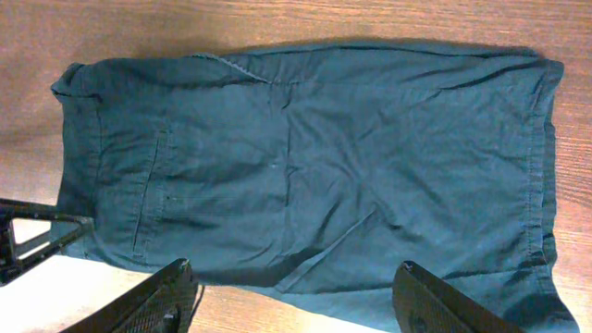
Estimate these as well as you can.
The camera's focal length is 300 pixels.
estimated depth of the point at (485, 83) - 30.4 cm.
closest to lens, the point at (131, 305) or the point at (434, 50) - The point at (131, 305).
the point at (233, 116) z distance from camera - 32.8 cm.
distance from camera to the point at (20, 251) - 29.5 cm.
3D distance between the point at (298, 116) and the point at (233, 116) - 7.1 cm.
